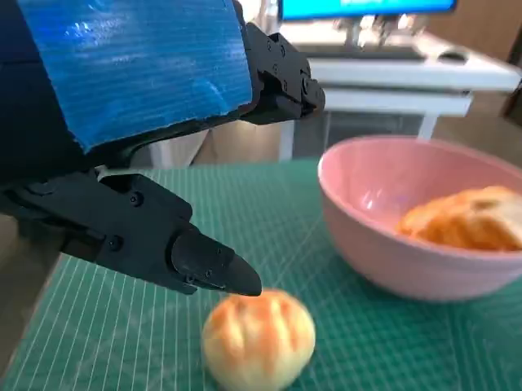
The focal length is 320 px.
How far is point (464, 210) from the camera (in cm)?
24.3
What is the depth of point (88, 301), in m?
0.264
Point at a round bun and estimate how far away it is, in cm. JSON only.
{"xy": [258, 338], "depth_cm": 19.6}
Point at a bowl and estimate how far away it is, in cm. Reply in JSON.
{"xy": [373, 178], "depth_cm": 35.7}
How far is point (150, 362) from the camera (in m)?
0.225
